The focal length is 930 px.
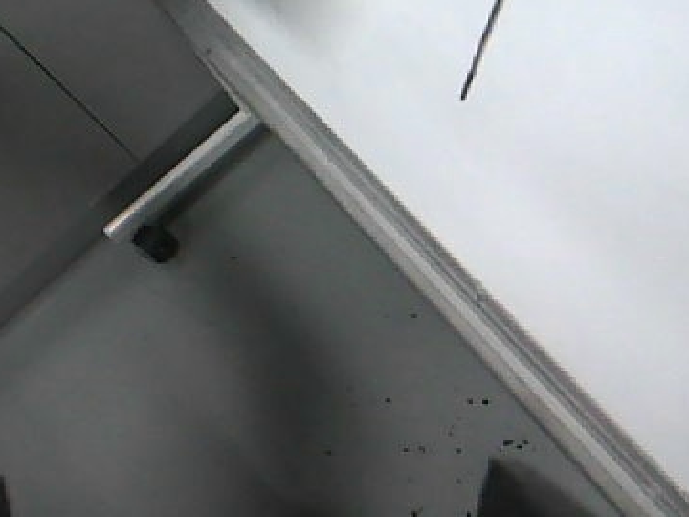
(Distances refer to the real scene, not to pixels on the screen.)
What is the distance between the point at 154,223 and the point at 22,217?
0.20 meters

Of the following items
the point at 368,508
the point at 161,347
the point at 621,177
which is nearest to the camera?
the point at 621,177

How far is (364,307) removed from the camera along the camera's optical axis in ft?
4.16

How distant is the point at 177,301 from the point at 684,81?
1189 millimetres

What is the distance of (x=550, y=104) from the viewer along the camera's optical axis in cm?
25.8

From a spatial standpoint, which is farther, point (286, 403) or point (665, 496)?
point (286, 403)

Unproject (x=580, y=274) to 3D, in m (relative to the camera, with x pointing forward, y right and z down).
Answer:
(0.263, 0.064, 0.005)

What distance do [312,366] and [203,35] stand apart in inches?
35.50

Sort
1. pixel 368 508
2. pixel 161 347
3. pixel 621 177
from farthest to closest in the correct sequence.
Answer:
1. pixel 161 347
2. pixel 368 508
3. pixel 621 177

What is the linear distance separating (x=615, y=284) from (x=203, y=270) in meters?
1.15

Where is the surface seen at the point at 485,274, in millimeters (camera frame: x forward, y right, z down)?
(294, 43, 5)

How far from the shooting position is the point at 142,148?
1.33 metres

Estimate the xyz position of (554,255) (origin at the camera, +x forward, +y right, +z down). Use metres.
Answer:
(0.269, 0.058, -0.001)

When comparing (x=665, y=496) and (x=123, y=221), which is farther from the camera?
(x=123, y=221)

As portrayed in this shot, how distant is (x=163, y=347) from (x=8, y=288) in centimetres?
25.7

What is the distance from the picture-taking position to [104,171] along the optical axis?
1.32m

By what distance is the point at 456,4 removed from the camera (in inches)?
10.92

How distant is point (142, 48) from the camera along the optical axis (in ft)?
3.96

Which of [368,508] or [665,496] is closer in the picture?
[665,496]

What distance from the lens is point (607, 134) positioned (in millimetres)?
246

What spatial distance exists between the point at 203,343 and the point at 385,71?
1.05 m

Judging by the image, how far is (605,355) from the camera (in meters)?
0.26

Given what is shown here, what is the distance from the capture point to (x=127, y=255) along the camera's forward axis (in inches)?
55.95
